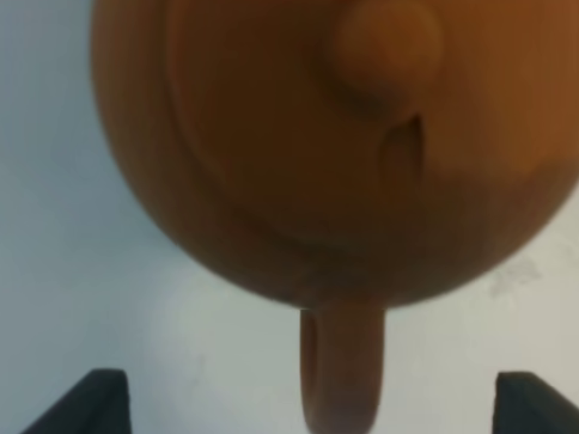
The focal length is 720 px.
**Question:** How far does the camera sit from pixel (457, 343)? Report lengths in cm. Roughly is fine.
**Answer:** About 19 cm.

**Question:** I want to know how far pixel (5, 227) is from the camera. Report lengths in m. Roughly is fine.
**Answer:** Estimated at 0.19 m.

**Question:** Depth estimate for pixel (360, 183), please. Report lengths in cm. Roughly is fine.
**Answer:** Roughly 10 cm.

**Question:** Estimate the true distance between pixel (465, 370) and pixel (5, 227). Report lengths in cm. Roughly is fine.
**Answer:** It comes to 12 cm.

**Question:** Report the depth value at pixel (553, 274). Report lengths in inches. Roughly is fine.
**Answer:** Depth: 7 in.

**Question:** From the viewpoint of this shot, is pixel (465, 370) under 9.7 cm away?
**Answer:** No

